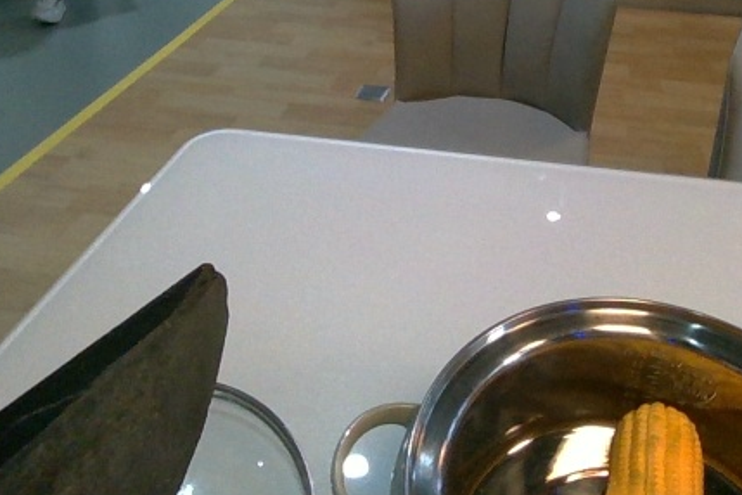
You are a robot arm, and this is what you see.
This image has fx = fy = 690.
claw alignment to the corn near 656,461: Right: 9.4 cm / down: 22.9 cm.
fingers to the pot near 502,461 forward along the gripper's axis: 16.8 cm.
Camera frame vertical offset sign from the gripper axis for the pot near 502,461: Down.
